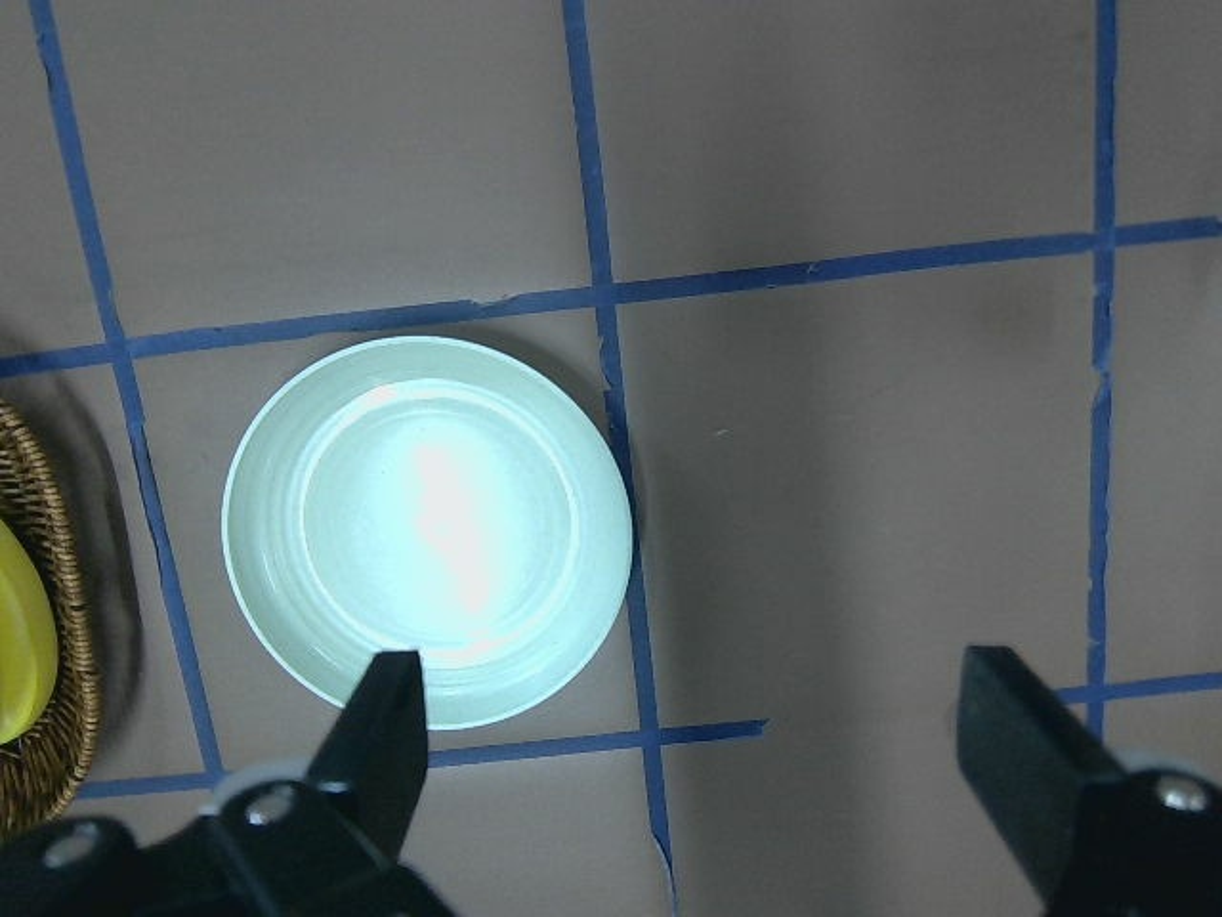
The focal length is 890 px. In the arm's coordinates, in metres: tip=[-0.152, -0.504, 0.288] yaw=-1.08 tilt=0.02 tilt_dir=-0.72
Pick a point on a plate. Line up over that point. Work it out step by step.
Plate: at (426, 501)
Where the gripper would land: (653, 418)
Gap right in the picture ≈ -0.114 m
Gap up in the picture ≈ -0.039 m
Picture right, in the arm's axes = (cos(yaw), sin(yaw)) = (cos(-1.08), sin(-1.08)) = (0.471, -0.882)
Picture up, in the arm's axes = (-sin(yaw), cos(yaw)) = (0.882, 0.471)
Move = gap right * picture right + gap up * picture up = -0.114 * (0.471, -0.882) + (-0.039) * (0.882, 0.471) = (-0.088, 0.082) m
Target = tip + move = (-0.152, -0.504) + (-0.088, 0.082) = (-0.240, -0.422) m
Length of the move = sqrt((-0.088)^2 + 0.082^2) = 0.120 m
Lined up to begin with (within 0.02 m)? 0.120 >= 0.02, so no
